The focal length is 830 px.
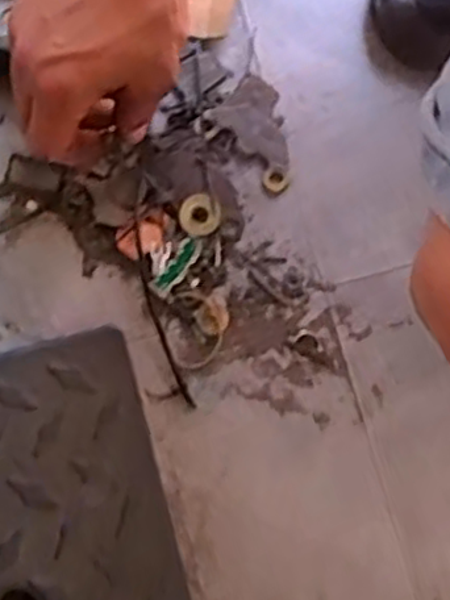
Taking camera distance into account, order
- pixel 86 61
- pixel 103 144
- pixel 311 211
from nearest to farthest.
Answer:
pixel 86 61, pixel 103 144, pixel 311 211

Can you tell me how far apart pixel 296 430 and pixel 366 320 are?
0.09m

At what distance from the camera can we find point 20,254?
1.791 ft

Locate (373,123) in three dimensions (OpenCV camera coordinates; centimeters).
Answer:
(10.1, -12.1, 56.1)

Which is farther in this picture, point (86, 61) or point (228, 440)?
point (228, 440)

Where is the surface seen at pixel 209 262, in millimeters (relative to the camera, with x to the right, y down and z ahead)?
(-10, -25, 547)

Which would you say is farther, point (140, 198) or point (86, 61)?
point (140, 198)

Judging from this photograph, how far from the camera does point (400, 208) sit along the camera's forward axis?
56.3 centimetres

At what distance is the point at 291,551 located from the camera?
1.757ft

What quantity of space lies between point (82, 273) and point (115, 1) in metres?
0.19

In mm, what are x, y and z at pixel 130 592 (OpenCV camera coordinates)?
(-57, 174, 517)

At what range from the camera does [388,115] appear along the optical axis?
1.850 ft

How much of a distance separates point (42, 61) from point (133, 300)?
17.6cm

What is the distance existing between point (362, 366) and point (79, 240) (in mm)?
203

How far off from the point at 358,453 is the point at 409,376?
5.9 centimetres

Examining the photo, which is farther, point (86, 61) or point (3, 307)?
point (3, 307)

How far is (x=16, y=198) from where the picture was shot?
21.52 inches

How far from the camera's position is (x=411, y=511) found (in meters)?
0.54

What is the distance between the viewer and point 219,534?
0.53m

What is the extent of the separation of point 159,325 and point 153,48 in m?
0.19

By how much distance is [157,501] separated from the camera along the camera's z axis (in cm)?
53.3

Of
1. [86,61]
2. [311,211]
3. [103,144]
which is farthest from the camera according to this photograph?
[311,211]

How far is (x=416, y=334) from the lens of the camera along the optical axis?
0.55m
